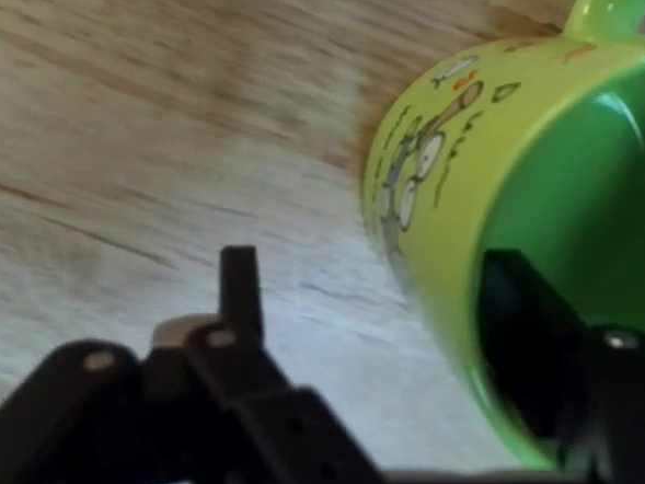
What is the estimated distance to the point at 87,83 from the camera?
21.3cm

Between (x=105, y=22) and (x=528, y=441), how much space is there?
0.481 ft

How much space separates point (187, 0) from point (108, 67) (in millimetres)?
28

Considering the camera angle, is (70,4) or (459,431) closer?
(70,4)

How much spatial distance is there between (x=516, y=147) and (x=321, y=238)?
102 millimetres

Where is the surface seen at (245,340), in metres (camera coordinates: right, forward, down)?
(-0.012, 0.124, 0.015)

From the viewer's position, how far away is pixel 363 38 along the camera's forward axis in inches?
8.64

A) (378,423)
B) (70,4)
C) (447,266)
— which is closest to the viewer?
(447,266)

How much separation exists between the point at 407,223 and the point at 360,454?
0.086 metres

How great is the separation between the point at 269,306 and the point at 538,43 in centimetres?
10.2

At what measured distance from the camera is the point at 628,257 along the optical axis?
0.750ft

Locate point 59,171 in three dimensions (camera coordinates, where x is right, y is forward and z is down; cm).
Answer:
(-7.4, 21.8, -2.0)

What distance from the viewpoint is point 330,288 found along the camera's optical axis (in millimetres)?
236

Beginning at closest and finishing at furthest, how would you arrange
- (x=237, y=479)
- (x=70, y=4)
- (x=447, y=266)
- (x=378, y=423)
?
(x=237, y=479)
(x=447, y=266)
(x=70, y=4)
(x=378, y=423)

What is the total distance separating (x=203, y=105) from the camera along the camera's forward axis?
21.8 cm

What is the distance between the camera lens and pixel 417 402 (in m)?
0.249

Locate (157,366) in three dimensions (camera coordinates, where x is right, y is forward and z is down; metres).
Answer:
(-0.026, 0.124, 0.019)

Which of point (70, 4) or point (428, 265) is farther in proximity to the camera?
point (70, 4)

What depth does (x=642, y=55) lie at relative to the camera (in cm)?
13.2

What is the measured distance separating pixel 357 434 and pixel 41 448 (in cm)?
16.4

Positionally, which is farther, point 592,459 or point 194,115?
point 194,115

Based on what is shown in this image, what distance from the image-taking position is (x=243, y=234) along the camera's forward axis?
229 millimetres

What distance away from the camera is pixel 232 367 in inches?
4.59
